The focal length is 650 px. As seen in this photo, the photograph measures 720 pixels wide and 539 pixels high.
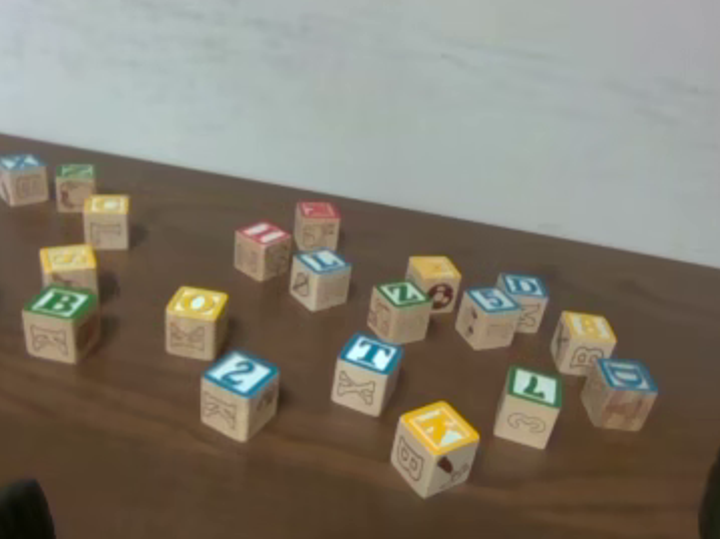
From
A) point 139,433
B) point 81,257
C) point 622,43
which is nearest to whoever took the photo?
point 139,433

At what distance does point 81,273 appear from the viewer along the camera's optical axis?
396 mm

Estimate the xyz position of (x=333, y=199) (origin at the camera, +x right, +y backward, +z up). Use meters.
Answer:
(-0.024, -0.619, 0.065)

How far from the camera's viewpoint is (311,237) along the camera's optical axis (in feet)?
1.672

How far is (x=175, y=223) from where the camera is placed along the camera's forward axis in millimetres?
528

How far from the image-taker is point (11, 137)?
0.641 metres

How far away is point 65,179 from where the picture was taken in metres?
0.508

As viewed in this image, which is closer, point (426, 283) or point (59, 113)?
point (426, 283)

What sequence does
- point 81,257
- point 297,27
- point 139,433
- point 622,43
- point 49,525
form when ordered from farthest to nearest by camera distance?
1. point 297,27
2. point 622,43
3. point 81,257
4. point 139,433
5. point 49,525

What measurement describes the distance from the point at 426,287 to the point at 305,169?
8.77 inches

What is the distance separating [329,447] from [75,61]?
458mm

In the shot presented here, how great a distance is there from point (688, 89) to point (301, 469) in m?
0.443

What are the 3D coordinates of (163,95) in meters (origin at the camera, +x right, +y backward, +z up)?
(-0.179, -0.605, 0.159)

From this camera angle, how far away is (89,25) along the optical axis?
586mm

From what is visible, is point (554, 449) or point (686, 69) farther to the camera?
point (686, 69)

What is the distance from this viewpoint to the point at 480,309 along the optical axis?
41.9 cm

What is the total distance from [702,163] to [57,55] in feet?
1.905

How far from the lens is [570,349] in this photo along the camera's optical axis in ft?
1.335

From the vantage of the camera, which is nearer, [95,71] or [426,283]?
[426,283]

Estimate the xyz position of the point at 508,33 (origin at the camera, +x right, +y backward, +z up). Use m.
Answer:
(0.121, -0.536, 0.192)

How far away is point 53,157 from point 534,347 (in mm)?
465

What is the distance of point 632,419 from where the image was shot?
0.373 meters

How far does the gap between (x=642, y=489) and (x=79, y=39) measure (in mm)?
575
